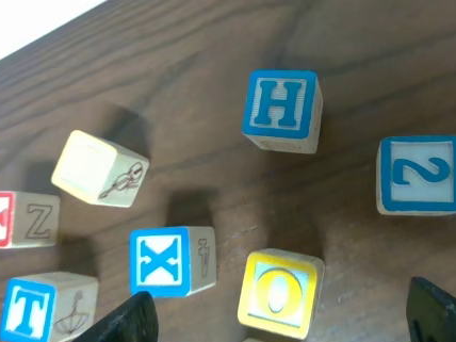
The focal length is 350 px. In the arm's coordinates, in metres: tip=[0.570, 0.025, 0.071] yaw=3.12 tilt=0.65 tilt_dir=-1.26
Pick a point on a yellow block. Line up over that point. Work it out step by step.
Yellow block: pixel (282, 273)
Going straight down, the gripper lands at: (300, 296)
Offset right in the image ≈ -0.007 m
Offset up in the image ≈ 0.009 m
Image right, in the arm's axes = (cos(yaw), sin(yaw)) = (cos(3.12), sin(3.12)) = (-1.000, 0.022)
Image up, in the arm's axes = (-sin(yaw), cos(yaw)) = (-0.022, -1.000)
Move = offset right × image right + offset up × image up = -0.007 × (-1.000, 0.022) + 0.009 × (-0.022, -1.000) = (0.007, -0.009) m
Target = tip + move = (0.570, 0.025) + (0.007, -0.009) = (0.577, 0.016) m
Distance to move = √(0.007² + (-0.009)²) = 0.011 m
Lined up before the move (within 0.02 m)? 0.011 < 0.02, so yes
